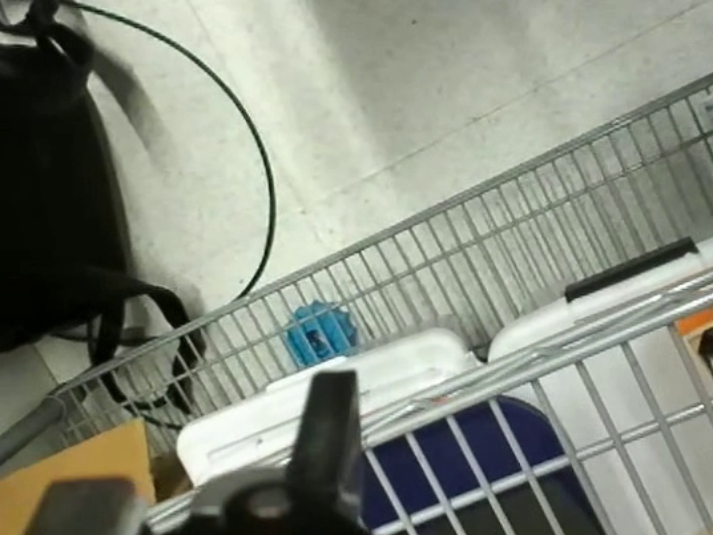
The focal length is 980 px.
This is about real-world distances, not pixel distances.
Input: Measure the straight-line distance from the spot at pixel (405, 262) to the spot at pixel (354, 59).
Output: 23.3 cm.
Input: What's the distance between the spot at pixel (486, 273) and the spot at pixel (242, 32)?
Output: 38.5 cm.
Input: In three-dimensional space, how far apart are the spot at pixel (712, 186) and the spot at pixel (503, 240)?
Output: 22.5 cm.
Input: Give the depth of the spot at pixel (79, 281) relative to the camera.
Output: 102.9 cm.
Input: Estimate depth: the spot at pixel (503, 240).
Output: 105.2 cm.
Input: Of the two, the spot at pixel (242, 32) and the spot at pixel (712, 186), which is closest to the camera?
Output: The spot at pixel (712, 186).
Input: For this image, determine the depth of the spot at pixel (486, 273).
Output: 106.7 cm.
